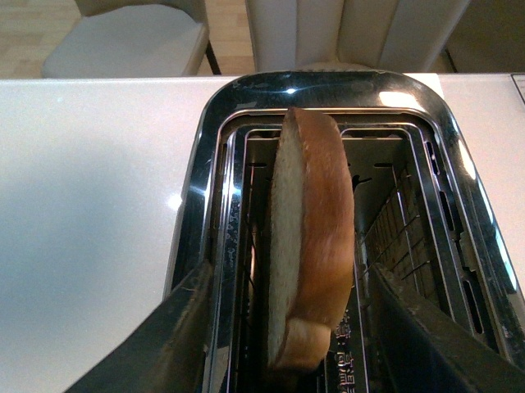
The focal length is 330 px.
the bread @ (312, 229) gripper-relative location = 0.8 cm right / 1.0 cm up / 0.9 cm forward.
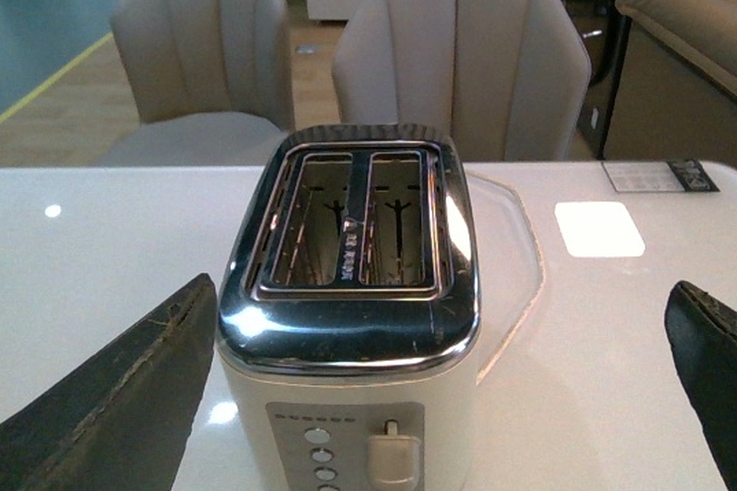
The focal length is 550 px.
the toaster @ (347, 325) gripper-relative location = 3.3 cm left / 14.1 cm down / 13.2 cm forward.
